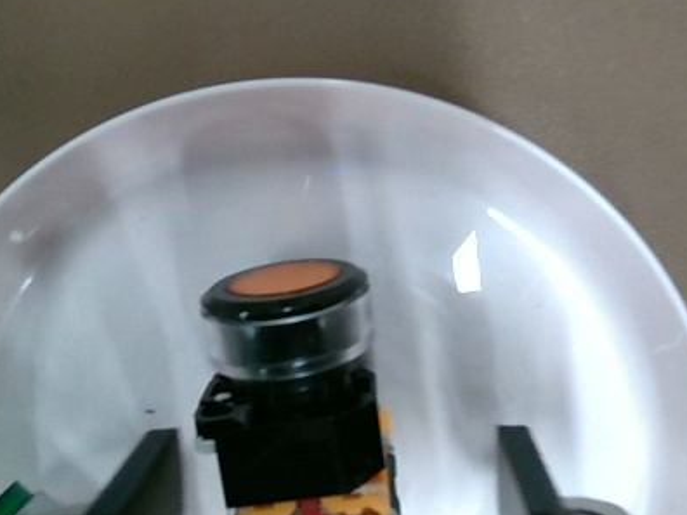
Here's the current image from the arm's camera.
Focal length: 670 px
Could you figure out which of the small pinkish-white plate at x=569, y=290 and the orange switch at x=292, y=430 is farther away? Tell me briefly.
The small pinkish-white plate is more distant.

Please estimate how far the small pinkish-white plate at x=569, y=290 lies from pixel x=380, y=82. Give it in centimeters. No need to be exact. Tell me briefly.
The distance is about 6 centimetres.

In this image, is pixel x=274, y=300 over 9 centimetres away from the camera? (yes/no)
yes

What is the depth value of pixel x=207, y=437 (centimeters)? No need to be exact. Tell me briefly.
Looks like 13 centimetres.

